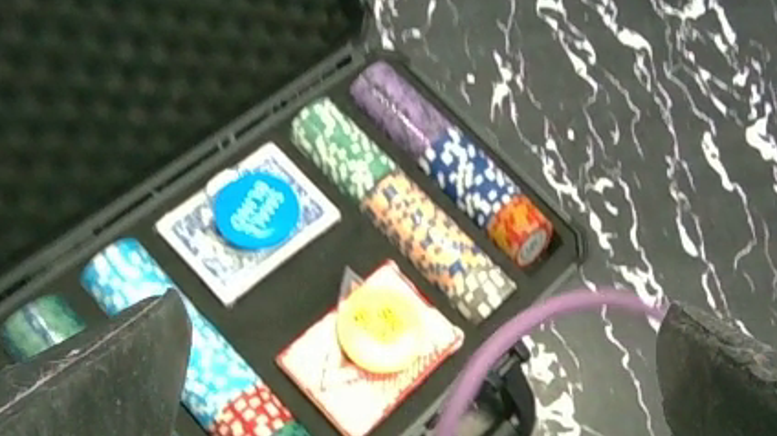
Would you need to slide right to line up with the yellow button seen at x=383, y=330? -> nope
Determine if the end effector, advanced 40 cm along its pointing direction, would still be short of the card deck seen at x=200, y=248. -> nope
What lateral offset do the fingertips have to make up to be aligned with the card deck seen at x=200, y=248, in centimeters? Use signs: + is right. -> -13.2
